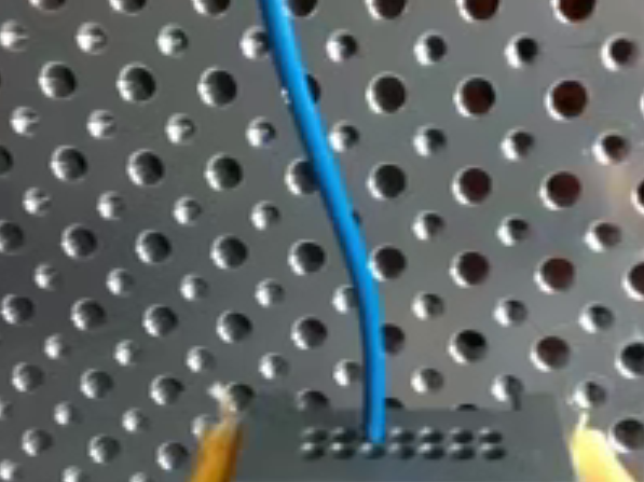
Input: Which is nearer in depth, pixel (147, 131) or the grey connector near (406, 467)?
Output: The grey connector near (406, 467).
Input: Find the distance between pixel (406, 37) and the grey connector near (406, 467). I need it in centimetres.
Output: 12.7 centimetres.
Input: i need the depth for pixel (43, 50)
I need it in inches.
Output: 9.5 inches.
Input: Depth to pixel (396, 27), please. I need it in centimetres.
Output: 21.8 centimetres.
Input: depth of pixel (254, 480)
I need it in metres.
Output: 0.113 metres.
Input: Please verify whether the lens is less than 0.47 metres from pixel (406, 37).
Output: Yep.
